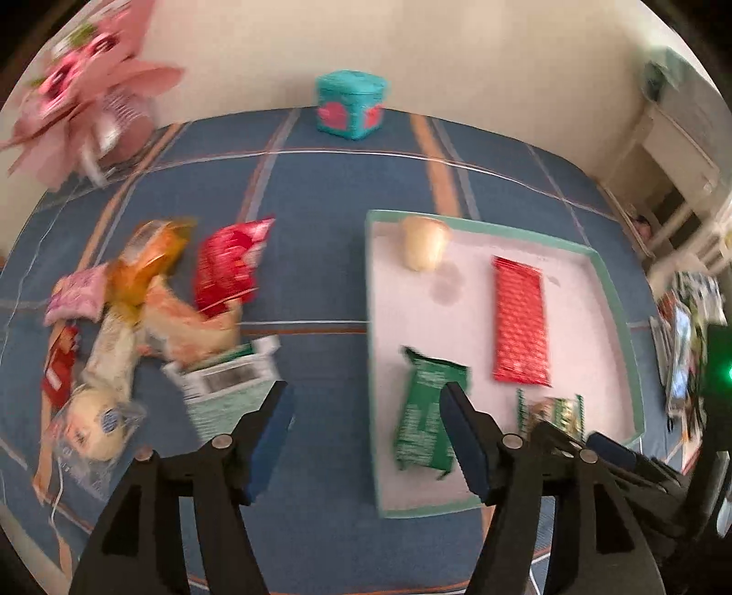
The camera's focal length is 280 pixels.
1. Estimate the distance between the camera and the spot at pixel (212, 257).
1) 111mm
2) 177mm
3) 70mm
2
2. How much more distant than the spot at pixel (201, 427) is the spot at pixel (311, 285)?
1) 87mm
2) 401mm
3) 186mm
1
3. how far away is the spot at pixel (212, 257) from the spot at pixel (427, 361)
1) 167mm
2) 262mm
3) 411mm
1
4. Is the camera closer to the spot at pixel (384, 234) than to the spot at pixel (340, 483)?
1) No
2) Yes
1
